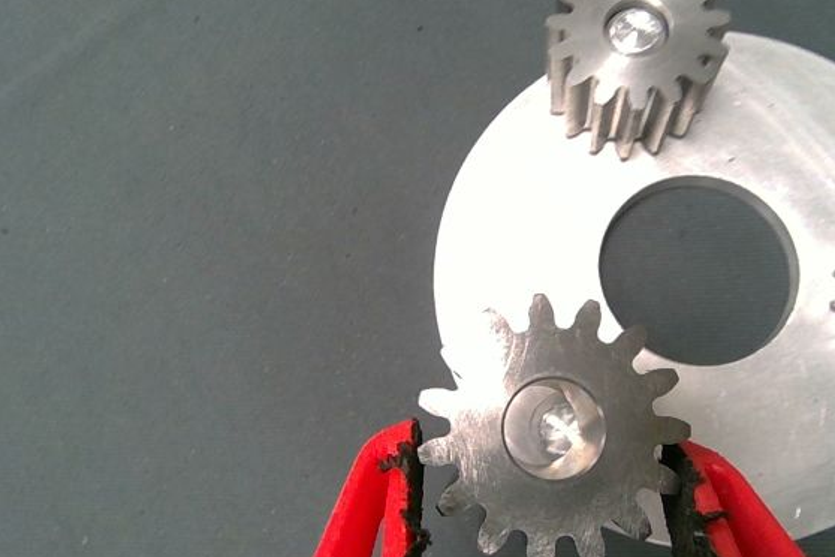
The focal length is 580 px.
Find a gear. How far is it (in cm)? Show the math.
Position in the image: (635, 47)
Edge pixels: (549, 57), (725, 52)
Apparent size = √((725 - 549)² + (57 - 52)²) = 176 px
True size ≈ 3.9 cm
Distance from the camera = focal length · true size / apparent size = 580 · 3.9 / 176 = 12.9 cm
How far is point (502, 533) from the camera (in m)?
0.085
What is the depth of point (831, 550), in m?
0.139
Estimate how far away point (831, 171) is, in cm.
14.8
